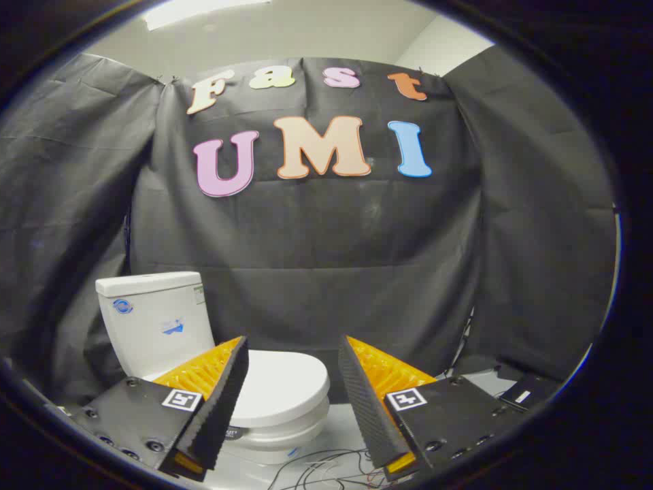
Input: how far away is the spot at column 242, row 275 from the camera in this shot
Give it in meters. Answer in JSON.
Output: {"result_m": 0.776}
Input: how far away is the spot at column 398, row 286 from the camera in this shot
Give it in meters. Answer in JSON.
Output: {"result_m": 0.794}
Input: how far away is the spot at column 151, row 224 from the camera in this shot
Give it in meters. Answer in JSON.
Output: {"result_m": 0.729}
Input: how far away is the spot at column 375, row 196 from the camera in this shot
Give it in meters. Answer in JSON.
Output: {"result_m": 0.775}
